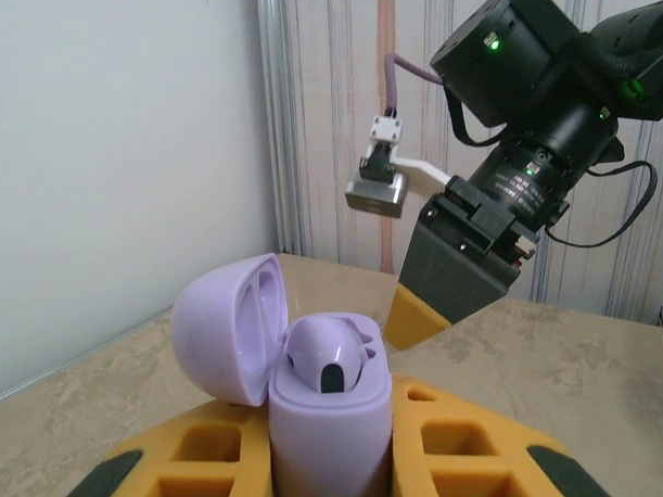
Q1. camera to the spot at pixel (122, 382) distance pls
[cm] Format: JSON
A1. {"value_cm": 55.5}

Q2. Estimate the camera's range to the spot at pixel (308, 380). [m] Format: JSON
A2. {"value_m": 0.069}

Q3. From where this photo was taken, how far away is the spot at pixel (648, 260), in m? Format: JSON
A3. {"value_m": 0.666}

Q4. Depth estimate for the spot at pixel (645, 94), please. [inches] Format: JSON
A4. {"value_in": 9.4}

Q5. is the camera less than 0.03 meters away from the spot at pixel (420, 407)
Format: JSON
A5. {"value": false}

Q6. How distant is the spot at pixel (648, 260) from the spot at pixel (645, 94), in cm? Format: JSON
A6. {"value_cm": 54.3}

